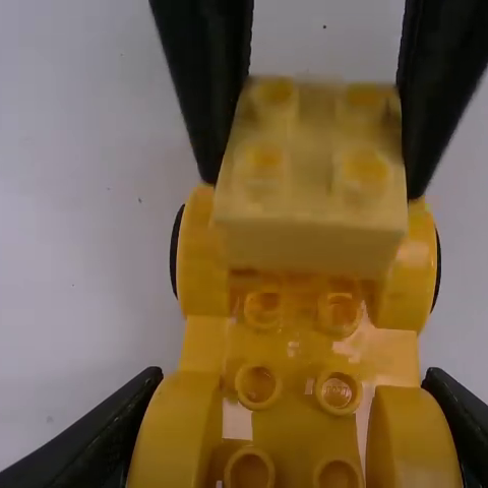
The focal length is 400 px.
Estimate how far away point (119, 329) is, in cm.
10.5
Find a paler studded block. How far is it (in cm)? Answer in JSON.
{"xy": [310, 169], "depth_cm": 7.1}
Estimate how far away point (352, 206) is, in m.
0.069
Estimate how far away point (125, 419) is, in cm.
7.1
